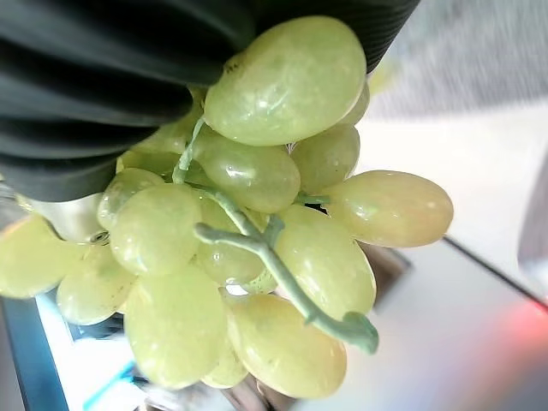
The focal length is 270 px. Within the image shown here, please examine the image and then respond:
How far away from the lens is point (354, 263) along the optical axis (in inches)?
3.37

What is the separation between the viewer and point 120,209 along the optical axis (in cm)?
8.5

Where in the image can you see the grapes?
(247,223)

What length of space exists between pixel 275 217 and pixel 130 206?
0.043 metres

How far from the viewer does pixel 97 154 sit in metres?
0.076

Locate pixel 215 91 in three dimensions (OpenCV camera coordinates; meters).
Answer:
(-0.012, -0.034, 0.071)

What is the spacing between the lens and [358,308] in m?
0.084

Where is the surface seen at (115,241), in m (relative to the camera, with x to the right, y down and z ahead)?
(-0.043, 0.007, 0.080)

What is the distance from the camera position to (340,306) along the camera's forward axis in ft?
0.271

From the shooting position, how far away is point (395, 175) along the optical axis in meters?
0.103

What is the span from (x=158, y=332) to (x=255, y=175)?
0.182 feet

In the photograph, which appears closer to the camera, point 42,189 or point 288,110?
point 288,110

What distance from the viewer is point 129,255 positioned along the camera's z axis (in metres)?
0.078

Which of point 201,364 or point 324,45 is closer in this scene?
point 324,45

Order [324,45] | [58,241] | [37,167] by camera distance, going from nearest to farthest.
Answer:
[324,45]
[37,167]
[58,241]

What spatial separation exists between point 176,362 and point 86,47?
0.081 meters

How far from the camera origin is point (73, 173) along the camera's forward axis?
0.086 meters

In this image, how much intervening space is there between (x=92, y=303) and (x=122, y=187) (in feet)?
0.160
